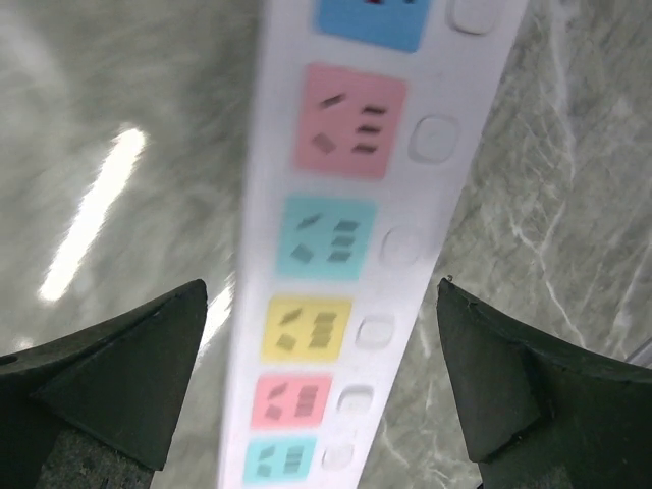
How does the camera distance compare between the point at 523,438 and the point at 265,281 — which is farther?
the point at 265,281

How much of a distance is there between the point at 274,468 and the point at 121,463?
123 mm

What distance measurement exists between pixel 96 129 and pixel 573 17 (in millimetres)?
185

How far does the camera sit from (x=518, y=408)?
0.083 m

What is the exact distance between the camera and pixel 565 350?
84 mm

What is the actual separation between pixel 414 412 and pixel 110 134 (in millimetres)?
222

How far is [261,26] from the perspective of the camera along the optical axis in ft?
0.445

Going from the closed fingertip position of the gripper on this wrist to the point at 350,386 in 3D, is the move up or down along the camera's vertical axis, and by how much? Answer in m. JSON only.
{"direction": "down", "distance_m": 0.047}

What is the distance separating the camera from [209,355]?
19.6 centimetres

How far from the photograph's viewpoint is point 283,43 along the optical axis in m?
0.114

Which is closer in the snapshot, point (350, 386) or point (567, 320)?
point (350, 386)

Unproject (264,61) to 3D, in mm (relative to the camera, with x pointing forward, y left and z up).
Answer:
(116, 20, 53)

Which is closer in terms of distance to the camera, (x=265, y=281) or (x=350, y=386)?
(x=265, y=281)

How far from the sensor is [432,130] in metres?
0.135

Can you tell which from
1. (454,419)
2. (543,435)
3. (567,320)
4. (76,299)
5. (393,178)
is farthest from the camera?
(454,419)

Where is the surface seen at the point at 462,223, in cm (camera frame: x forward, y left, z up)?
(19.1, -6.1, 0.9)

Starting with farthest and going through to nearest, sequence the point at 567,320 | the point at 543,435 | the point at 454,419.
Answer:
the point at 454,419, the point at 567,320, the point at 543,435

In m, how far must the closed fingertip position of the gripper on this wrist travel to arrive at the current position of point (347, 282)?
0.013

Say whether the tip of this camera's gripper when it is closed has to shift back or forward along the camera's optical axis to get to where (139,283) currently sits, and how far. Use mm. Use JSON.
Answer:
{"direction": "forward", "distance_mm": 21}

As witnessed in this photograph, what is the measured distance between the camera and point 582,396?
61 mm

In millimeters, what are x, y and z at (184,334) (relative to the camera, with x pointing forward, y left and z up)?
(130, 49, -30)

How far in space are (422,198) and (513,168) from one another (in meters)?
0.064

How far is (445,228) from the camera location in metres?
0.156

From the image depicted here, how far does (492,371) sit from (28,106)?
0.164 meters

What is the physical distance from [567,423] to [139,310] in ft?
0.350

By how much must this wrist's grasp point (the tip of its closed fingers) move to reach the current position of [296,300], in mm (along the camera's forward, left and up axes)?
(4, 9, -4)

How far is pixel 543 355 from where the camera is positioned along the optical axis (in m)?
0.081
